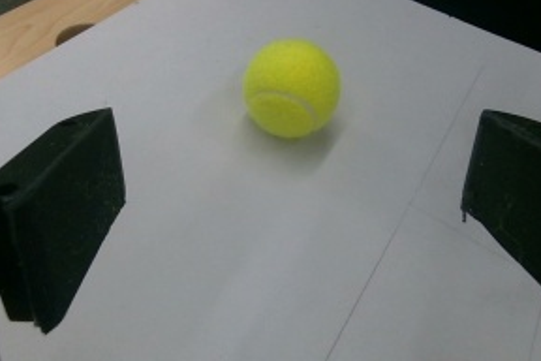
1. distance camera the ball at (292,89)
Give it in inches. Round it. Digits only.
10
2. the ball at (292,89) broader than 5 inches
No
